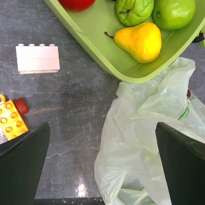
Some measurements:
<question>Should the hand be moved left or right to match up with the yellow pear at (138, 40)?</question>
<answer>Right.</answer>
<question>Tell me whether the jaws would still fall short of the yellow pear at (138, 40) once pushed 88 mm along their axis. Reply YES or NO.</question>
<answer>YES.</answer>
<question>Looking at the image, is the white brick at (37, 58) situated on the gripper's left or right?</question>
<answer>Left.</answer>
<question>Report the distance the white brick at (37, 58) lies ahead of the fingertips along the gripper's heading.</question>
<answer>Around 160 mm.</answer>
